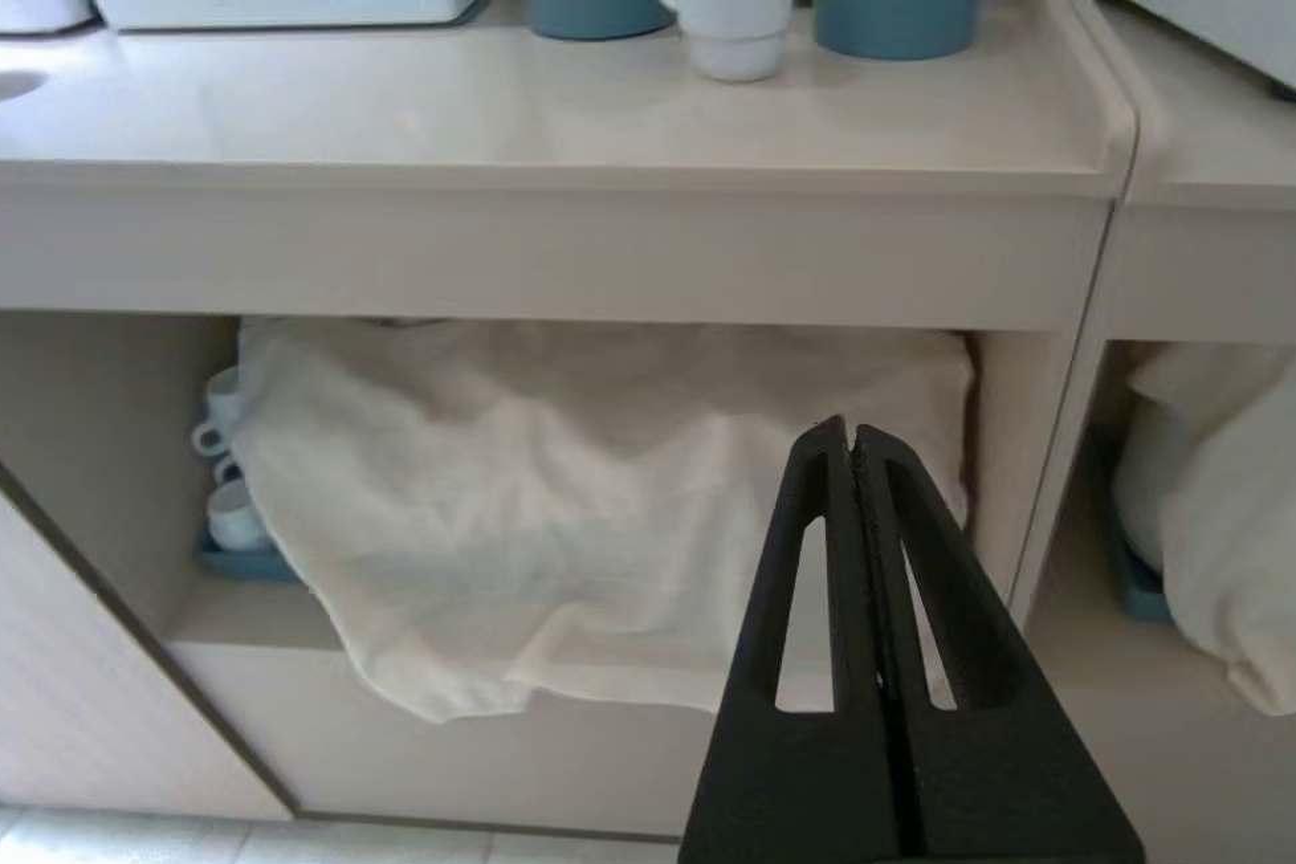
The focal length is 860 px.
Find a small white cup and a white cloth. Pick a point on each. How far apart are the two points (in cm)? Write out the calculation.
Small white cup: pixel (236, 521), depth ≈ 85.7 cm
White cloth: pixel (513, 472), depth ≈ 77.2 cm
Difference across the image ≈ 31.0 cm
Depth difference = 85.7 − 77.2 = 8.5 cm
Distance = √(difference across the image² + depth difference²) = √(31.0² + 8.5²) = 32.1 cm
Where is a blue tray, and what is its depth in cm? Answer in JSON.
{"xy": [1137, 578], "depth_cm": 83.4}
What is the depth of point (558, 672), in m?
0.804
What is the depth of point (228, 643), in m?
0.835
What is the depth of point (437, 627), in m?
0.829
